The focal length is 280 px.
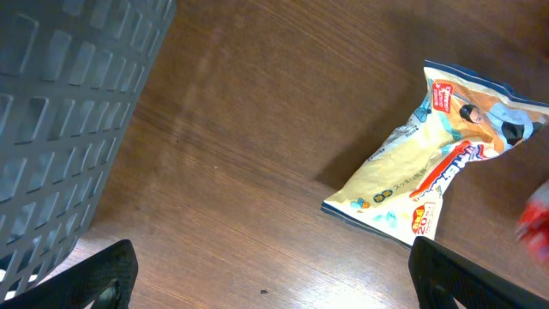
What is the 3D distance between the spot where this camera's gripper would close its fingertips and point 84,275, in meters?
0.054

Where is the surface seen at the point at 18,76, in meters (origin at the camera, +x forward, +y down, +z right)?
(0.127, -0.036, -0.117)

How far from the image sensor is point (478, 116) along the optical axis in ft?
0.766

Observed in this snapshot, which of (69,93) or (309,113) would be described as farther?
(309,113)

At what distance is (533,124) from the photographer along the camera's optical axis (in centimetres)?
24.0

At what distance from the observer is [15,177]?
0.501 ft

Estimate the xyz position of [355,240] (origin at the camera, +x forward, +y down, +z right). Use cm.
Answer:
(33.1, 10.2, 9.6)

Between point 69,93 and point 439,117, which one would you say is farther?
point 439,117

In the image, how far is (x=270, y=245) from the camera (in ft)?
1.081

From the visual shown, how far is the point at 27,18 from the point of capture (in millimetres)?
119

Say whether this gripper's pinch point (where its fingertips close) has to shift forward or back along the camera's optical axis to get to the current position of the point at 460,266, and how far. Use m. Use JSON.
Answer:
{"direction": "back", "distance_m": 0.024}

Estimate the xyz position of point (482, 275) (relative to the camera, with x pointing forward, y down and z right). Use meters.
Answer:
(0.066, 0.029, 0.050)

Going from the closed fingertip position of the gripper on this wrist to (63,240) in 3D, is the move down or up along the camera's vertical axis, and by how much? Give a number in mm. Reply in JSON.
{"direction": "down", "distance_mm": 43}

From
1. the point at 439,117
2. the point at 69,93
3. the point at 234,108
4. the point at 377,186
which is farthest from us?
the point at 234,108

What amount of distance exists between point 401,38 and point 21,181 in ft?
1.154

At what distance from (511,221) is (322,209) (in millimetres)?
236

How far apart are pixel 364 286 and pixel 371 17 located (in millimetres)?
312

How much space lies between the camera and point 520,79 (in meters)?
0.313

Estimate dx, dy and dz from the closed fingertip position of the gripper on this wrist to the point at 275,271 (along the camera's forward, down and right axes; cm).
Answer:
(23.8, 10.6, 0.2)

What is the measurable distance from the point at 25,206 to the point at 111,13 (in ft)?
0.432

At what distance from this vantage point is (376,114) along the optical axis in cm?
31.4

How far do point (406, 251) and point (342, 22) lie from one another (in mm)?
276

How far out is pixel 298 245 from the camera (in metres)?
0.330

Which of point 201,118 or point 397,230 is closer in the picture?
point 397,230

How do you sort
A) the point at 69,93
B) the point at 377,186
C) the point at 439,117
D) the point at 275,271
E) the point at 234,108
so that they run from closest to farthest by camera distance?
the point at 69,93, the point at 439,117, the point at 377,186, the point at 234,108, the point at 275,271

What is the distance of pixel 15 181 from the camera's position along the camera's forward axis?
15.4 cm

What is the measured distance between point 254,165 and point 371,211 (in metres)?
0.134
